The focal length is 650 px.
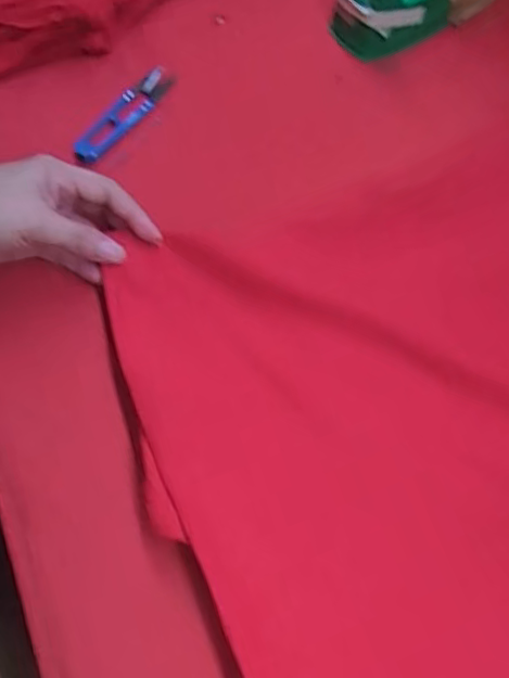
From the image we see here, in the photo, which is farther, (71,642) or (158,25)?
(158,25)

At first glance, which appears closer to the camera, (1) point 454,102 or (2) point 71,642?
(2) point 71,642

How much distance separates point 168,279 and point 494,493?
0.776ft

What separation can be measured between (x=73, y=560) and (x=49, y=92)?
0.356 meters

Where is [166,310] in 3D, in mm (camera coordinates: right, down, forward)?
(-55, -18, 413)

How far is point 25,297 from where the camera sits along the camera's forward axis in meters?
0.422

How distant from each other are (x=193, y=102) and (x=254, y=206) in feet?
0.351

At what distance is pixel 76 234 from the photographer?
40.1 cm

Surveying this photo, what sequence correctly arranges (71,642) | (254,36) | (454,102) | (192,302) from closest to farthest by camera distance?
(71,642) < (192,302) < (454,102) < (254,36)

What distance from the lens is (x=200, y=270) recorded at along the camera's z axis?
422mm

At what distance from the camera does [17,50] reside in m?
0.484

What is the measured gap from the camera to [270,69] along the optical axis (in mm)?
498

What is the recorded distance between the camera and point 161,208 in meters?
0.440

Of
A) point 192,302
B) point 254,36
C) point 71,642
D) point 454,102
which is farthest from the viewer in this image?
point 254,36

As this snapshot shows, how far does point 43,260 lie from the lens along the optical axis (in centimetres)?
43.2

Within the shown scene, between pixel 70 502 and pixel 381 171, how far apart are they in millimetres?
297

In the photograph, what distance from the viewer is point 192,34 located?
1.686 ft

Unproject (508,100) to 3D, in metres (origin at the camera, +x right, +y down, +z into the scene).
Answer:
(0.191, -0.180, 0.465)

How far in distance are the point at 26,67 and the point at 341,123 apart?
244mm

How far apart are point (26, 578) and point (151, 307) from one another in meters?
0.168

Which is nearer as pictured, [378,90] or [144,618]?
[144,618]

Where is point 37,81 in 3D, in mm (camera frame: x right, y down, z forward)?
(-170, -202, 507)

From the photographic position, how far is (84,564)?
1.241ft
